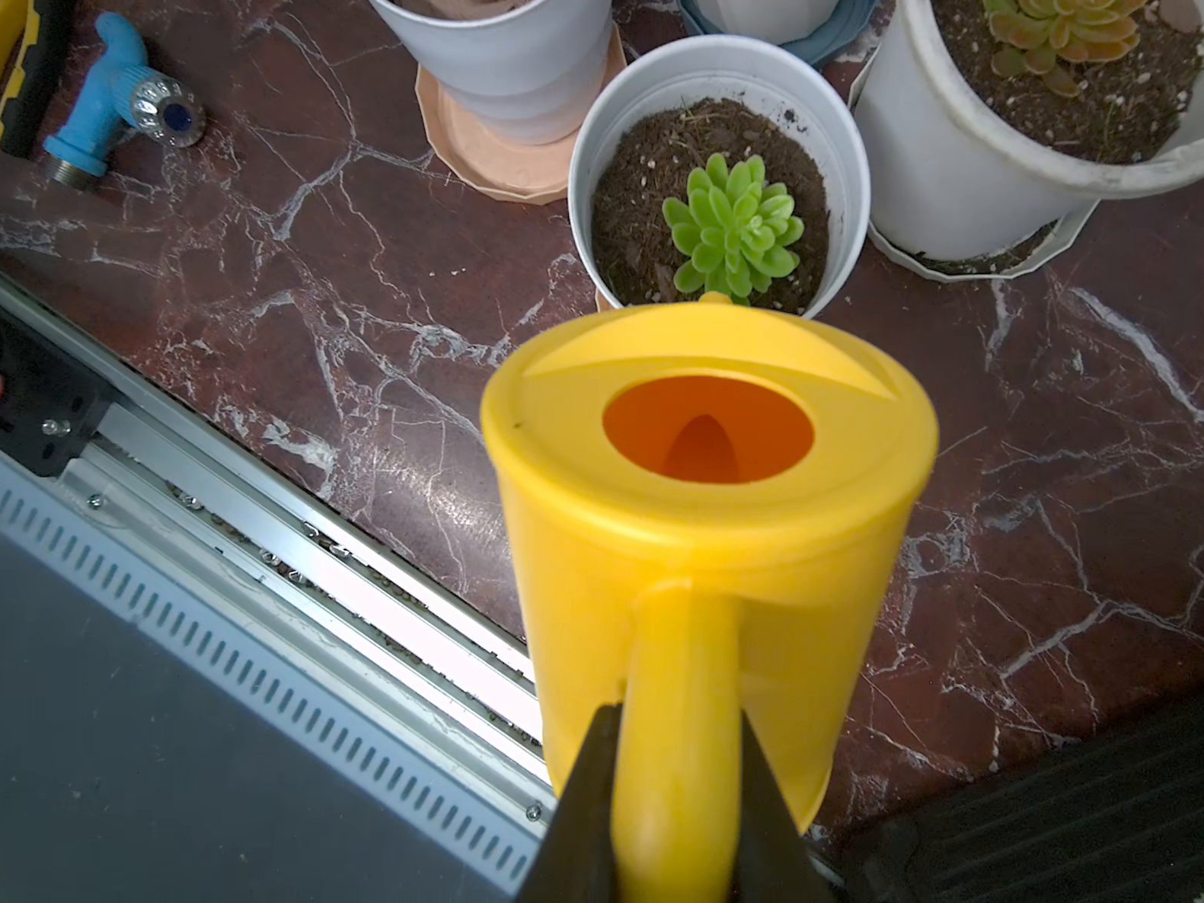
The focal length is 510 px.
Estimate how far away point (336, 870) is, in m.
0.341
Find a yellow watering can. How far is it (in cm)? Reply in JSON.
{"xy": [688, 574], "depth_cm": 7.6}
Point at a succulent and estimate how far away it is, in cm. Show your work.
Position in the image: (739, 225)
Endpoints: (672, 237), (797, 217)
Size in the image = sqrt((797 - 672)^2 + (237 - 217)^2) = 127 px
True size: about 5.9 cm
Depth = focal length * true size / size in the image = 510 * 5.9 / 127 = 23.7 cm
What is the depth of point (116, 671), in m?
0.346
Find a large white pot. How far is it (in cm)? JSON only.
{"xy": [520, 63], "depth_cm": 24.9}
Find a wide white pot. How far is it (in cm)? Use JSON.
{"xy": [693, 70], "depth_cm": 23.6}
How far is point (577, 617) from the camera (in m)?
0.090
